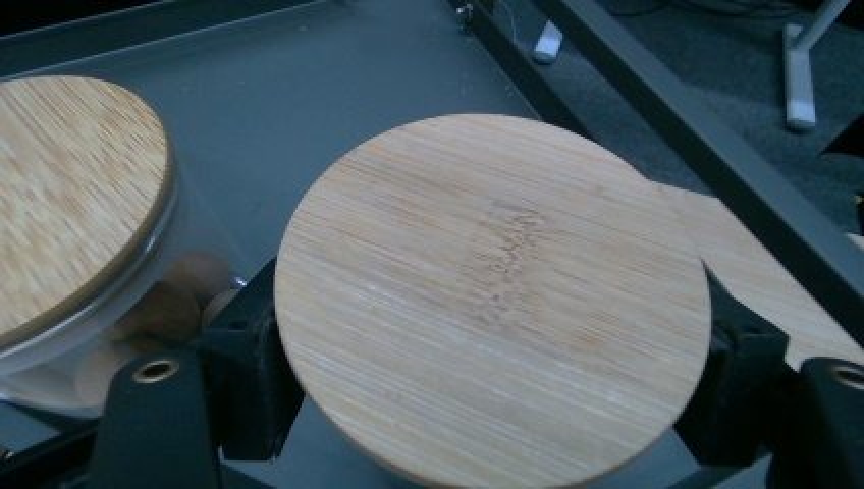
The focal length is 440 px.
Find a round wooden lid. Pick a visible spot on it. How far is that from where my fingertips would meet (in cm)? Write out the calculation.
Where the fingertips would meet: pixel (466, 270), depth ≈ 11.2 cm
Round wooden lid: pixel (494, 310), depth ≈ 6.4 cm
Forward = object depth - fingertip depth = 6.4 - 11.2 = -4.8 cm
Right of the fingertips ≈ 0.0 cm
Down from the fingertips ≈ 0.3 cm
Total distance = √(forward² + right² + down²) = √((-4.8)² + 0.0² + 0.3²) = 4.8 cm
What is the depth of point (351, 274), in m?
0.067
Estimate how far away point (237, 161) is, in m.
0.203
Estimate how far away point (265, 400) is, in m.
0.071
